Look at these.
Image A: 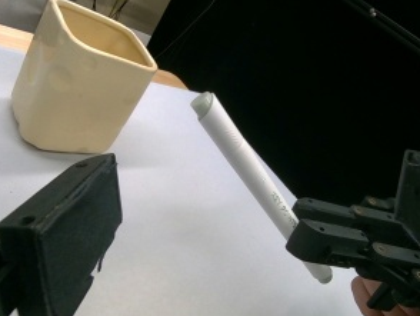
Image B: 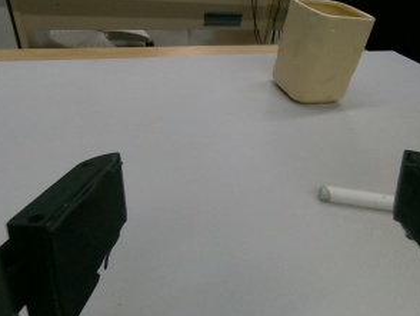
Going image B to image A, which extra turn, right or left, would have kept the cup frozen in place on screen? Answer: Left
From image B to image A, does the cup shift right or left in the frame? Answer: Left
